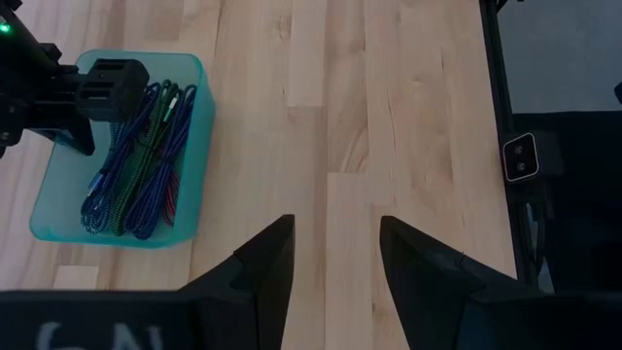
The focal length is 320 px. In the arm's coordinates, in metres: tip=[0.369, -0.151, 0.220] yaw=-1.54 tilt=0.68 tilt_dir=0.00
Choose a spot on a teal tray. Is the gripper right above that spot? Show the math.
Teal tray: pixel (72, 170)
Going straight down, the gripper lands at: (318, 268)
Gap right in the image ≈ -0.259 m
Gap up in the image ≈ 0.096 m
Image right, in the arm's axes = (cos(yaw), sin(yaw)) = (cos(-1.54), sin(-1.54)) = (0.031, -1.000)
Image up, in the arm's axes = (-sin(yaw), cos(yaw)) = (1.000, 0.031)
Move = gap right · image right + gap up · image up = -0.259 · (0.031, -1.000) + 0.096 · (1.000, 0.031) = (0.088, 0.262) m
Goal = tip + move = (0.369, -0.151) + (0.088, 0.262) = (0.457, 0.111) m
Length of the move = √(0.088² + 0.262²) = 0.276 m
Lined up (within 0.02 m)? 0.276 ≥ 0.02, so no
